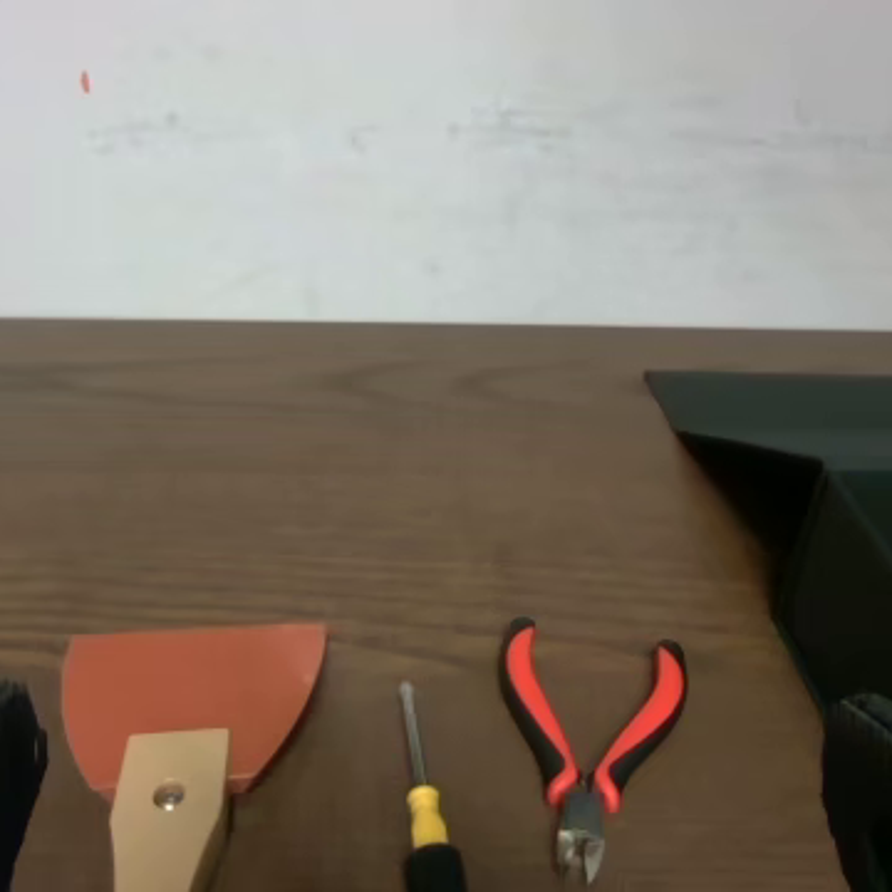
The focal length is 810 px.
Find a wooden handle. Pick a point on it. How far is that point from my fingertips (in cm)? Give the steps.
Where the fingertips would meet: at (430, 732), depth ≈ 9.5 cm
Wooden handle: at (169, 801), depth ≈ 25.7 cm
Ahead = object depth - fingertip depth = 25.7 - 9.5 = 16.2 cm
Right of the fingertips ≈ -8.5 cm
Down from the fingertips ≈ 8.0 cm
Straight-line distance = sqrt(ahead^2 + right^2 + down^2) = sqrt(16.2^2 + (-8.5)^2 + 8.0^2) = 20.0 cm
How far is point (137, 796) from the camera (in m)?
0.254
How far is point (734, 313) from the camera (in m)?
0.664
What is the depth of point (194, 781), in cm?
26.1
